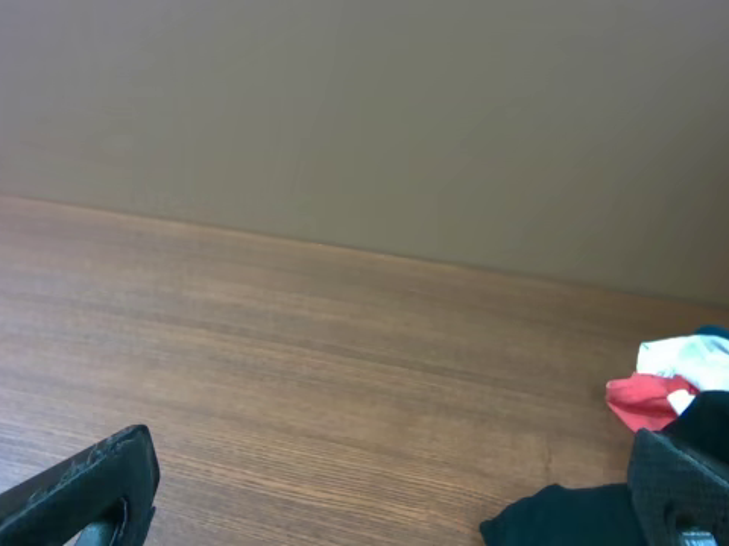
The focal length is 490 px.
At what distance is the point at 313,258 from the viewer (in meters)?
0.612

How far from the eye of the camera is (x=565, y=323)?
0.510 meters

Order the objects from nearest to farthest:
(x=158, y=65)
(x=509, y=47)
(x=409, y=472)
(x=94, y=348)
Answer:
(x=409, y=472), (x=94, y=348), (x=509, y=47), (x=158, y=65)

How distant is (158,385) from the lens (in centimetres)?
38.9

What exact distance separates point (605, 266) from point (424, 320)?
0.250 meters

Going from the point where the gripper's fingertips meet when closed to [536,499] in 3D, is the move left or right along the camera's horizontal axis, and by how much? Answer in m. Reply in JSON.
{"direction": "right", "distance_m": 0.094}

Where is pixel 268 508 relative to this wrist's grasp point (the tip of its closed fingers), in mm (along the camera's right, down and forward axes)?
(-64, 106, 202)

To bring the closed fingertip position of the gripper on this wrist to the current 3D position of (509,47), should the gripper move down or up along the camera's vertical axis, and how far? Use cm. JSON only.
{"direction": "up", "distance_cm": 26.8}

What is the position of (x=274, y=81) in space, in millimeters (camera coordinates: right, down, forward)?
(-102, -219, 569)

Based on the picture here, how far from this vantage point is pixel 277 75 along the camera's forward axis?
566 millimetres

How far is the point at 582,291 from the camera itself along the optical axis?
0.580 meters

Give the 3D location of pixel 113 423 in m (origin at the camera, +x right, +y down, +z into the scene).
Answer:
(-0.171, 0.104, 0.351)

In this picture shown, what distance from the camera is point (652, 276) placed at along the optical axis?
570 mm

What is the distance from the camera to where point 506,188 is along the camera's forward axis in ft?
1.848

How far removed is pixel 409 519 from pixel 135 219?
555 mm

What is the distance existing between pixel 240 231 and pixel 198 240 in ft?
0.189

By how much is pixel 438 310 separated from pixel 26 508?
18.53 inches

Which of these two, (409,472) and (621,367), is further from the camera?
(621,367)

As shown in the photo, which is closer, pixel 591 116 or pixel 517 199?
pixel 591 116

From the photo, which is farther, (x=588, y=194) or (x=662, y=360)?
(x=588, y=194)

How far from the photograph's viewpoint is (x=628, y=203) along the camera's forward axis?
0.539m

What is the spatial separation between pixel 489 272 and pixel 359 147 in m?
0.222

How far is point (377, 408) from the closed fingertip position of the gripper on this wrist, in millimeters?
294

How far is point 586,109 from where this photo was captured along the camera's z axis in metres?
0.505

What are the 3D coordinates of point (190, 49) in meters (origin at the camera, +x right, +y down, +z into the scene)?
(-0.196, -0.255, 0.574)

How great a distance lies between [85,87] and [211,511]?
55.6 centimetres

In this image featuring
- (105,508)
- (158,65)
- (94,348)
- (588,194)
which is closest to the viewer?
(105,508)
